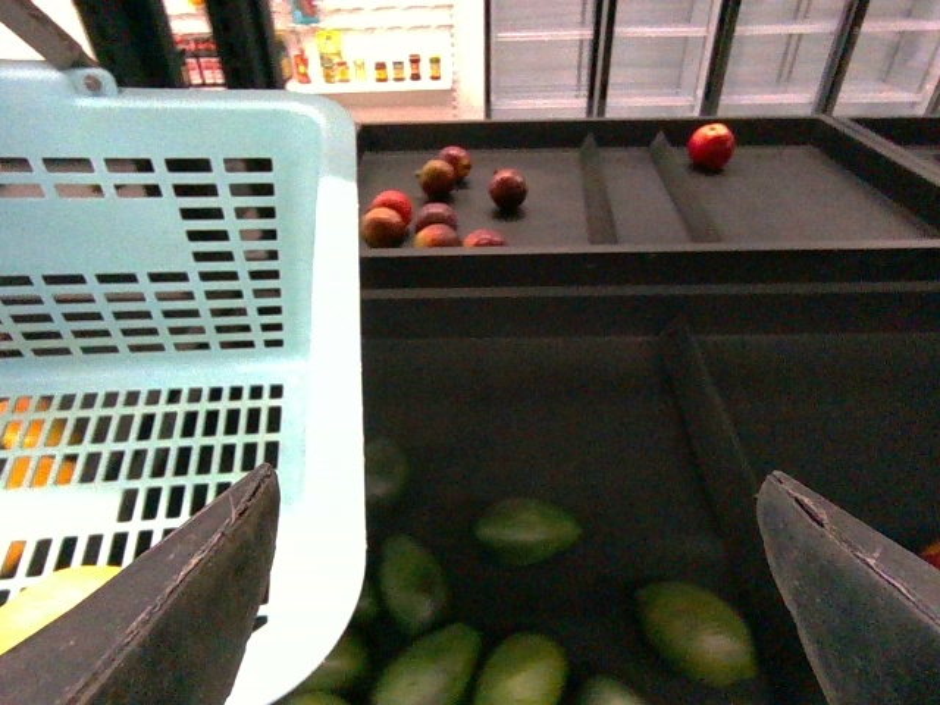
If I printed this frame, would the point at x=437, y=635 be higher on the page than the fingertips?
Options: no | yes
no
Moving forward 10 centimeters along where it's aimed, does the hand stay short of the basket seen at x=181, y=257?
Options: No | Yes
Yes
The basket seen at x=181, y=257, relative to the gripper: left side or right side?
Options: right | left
left
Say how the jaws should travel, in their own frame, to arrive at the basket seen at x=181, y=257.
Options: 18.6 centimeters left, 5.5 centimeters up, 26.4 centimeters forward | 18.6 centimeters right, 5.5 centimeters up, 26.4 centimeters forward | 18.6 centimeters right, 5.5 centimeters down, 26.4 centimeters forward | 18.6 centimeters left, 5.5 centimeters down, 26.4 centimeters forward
18.6 centimeters left, 5.5 centimeters down, 26.4 centimeters forward
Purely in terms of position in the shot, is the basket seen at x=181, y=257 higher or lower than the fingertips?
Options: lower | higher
higher
